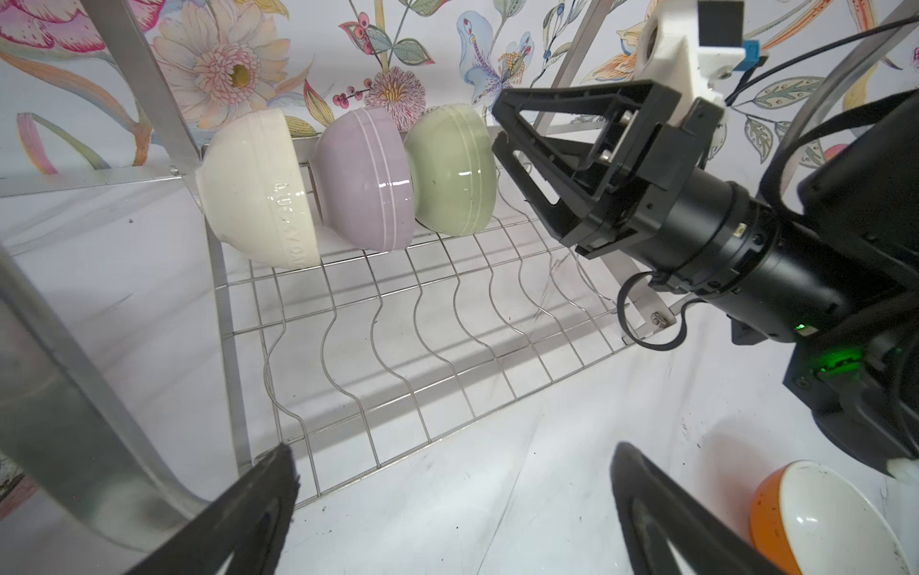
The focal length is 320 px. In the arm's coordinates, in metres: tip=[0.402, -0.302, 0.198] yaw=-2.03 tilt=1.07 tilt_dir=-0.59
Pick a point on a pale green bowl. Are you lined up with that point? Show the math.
Pale green bowl: at (455, 174)
Spot straight below the gripper: (393, 495)
Gap right in the image ≈ 0.020 m
Gap up in the image ≈ 0.205 m
Image right, in the arm's axes = (cos(yaw), sin(yaw)) = (cos(-2.03), sin(-2.03)) = (-0.443, -0.896)
Image up, in the arm's axes = (-sin(yaw), cos(yaw)) = (0.896, -0.443)
Move = gap right * image right + gap up * image up = 0.020 * (-0.443, -0.896) + 0.205 * (0.896, -0.443) = (0.175, -0.109) m
New position = tip + move = (0.402, -0.302) + (0.175, -0.109) = (0.577, -0.411) m
Length of the move = sqrt(0.175^2 + (-0.109)^2) = 0.206 m
Lined up (within 0.02 m)? 0.206 >= 0.02, so no
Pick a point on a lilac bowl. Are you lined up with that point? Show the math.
Lilac bowl: at (365, 183)
Spot straight below the gripper: (393, 495)
Gap right in the image ≈ -0.047 m
Gap up in the image ≈ 0.174 m
Image right, in the arm's axes = (cos(yaw), sin(yaw)) = (cos(-2.03), sin(-2.03)) = (-0.443, -0.896)
Image up, in the arm's axes = (-sin(yaw), cos(yaw)) = (0.896, -0.443)
Move = gap right * image right + gap up * image up = -0.047 * (-0.443, -0.896) + 0.174 * (0.896, -0.443) = (0.177, -0.035) m
New position = tip + move = (0.402, -0.302) + (0.177, -0.035) = (0.579, -0.337) m
Length of the move = sqrt(0.177^2 + (-0.035)^2) = 0.180 m
Lined up (within 0.02 m)? 0.180 >= 0.02, so no
